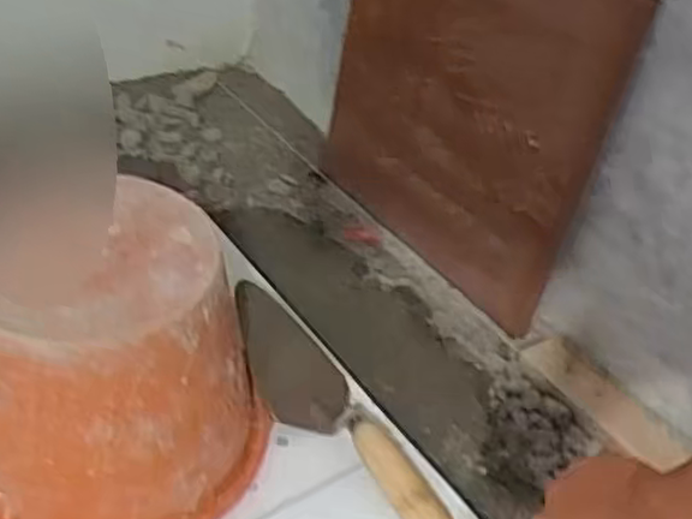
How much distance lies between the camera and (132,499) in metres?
0.632

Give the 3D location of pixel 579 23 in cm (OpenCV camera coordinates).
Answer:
(23.5, -23.7, 85.8)

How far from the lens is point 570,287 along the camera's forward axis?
98.2 centimetres

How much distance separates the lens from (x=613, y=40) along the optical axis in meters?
0.857

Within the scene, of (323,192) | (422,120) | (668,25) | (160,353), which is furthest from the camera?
(323,192)

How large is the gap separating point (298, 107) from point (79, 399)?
2.953 feet

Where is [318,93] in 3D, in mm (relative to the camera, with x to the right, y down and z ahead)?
(-44, -268, 1368)

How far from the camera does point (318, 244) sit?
107.9 centimetres

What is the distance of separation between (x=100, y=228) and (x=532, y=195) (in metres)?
0.506

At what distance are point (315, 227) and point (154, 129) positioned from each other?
1.106ft

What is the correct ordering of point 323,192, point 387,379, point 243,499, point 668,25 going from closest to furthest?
point 243,499, point 668,25, point 387,379, point 323,192

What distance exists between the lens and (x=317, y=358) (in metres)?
0.831

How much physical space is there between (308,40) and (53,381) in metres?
0.867

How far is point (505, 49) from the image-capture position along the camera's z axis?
90.7 cm

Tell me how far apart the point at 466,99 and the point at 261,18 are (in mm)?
579

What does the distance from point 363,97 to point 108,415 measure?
2.206ft

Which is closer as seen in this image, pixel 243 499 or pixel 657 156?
pixel 243 499

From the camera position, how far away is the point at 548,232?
3.178 ft

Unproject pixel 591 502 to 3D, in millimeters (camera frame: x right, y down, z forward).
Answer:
(142, 141, 489)

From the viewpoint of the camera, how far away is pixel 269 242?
1058mm

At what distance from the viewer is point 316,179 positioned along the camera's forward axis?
120.5 cm

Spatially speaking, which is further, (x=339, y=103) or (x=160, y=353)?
(x=339, y=103)

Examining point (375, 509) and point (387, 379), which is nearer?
point (375, 509)
